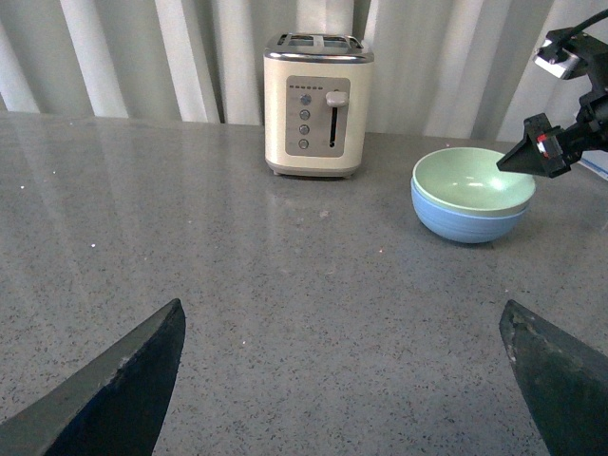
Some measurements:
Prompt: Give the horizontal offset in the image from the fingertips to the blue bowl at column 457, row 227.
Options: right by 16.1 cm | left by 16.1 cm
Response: right by 16.1 cm

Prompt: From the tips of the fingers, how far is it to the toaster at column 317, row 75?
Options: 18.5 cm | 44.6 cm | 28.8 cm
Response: 44.6 cm

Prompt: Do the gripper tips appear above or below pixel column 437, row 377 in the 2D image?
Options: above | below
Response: above

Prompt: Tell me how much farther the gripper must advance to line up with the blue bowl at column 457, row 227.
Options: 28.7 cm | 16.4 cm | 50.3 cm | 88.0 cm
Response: 28.7 cm

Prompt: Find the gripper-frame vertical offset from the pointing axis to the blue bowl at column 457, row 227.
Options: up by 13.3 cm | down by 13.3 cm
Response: down by 13.3 cm

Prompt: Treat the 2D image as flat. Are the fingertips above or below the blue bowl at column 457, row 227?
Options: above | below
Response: below

